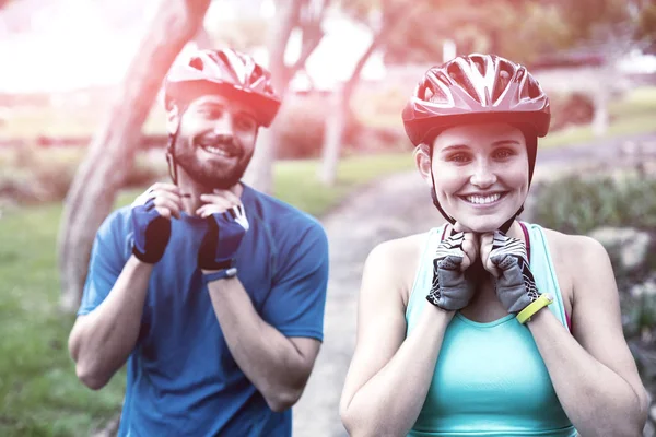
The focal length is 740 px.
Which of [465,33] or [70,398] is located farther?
[465,33]

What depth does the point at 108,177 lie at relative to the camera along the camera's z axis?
6770mm

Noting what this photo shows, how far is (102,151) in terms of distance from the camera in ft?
22.1

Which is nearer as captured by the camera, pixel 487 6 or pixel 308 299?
pixel 308 299

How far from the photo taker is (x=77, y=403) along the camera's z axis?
554 cm

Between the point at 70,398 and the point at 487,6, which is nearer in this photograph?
the point at 70,398

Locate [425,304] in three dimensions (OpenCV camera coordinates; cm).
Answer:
(30, 26, 224)

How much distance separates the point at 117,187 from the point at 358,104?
25.9 metres

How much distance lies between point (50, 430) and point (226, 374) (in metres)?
2.81

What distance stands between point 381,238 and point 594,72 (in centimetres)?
2014

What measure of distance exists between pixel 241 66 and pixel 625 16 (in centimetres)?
1928

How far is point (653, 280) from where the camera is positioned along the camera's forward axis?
277 inches

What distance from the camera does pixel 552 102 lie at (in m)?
29.2

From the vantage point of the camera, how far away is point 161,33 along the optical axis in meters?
5.76

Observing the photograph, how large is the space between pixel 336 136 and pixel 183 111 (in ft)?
50.4

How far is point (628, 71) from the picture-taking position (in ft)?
87.0

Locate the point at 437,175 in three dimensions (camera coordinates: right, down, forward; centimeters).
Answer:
(34, -14, 231)

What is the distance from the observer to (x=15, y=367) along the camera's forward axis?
6.12 metres

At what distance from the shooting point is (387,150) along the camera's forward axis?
27328 mm

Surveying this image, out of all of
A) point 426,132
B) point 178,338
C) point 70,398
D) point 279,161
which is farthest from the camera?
point 279,161

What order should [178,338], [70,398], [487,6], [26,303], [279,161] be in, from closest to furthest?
[178,338]
[70,398]
[26,303]
[487,6]
[279,161]

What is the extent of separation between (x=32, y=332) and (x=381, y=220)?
744cm

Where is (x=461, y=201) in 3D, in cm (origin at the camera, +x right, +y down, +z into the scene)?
(42, -5, 228)
